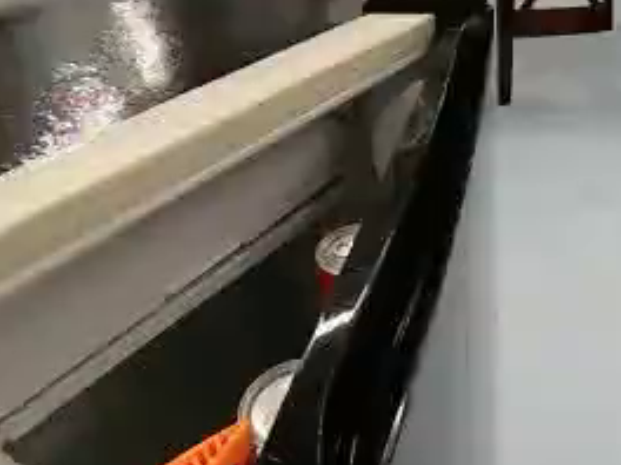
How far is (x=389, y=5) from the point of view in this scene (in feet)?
1.612

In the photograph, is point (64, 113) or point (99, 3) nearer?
point (64, 113)

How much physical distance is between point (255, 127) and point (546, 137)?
180.5 centimetres

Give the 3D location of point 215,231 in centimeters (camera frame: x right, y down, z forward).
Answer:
(-6.8, 0.2, 48.1)

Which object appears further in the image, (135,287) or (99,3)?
(99,3)

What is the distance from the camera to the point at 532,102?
219.4 cm

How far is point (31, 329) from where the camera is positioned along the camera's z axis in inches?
15.14

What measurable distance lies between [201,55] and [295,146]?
0.100m

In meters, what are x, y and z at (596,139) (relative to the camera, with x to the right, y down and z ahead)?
(0.987, -0.346, 1.861)

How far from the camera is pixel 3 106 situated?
426 millimetres

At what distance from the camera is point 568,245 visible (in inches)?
56.01

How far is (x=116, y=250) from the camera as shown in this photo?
41.8cm

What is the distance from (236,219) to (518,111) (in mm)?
1916

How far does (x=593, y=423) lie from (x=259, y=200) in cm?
82.4

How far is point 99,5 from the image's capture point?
1.987 ft

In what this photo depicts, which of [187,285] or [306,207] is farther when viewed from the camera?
[306,207]

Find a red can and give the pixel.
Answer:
(335,254)

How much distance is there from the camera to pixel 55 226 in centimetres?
30.7
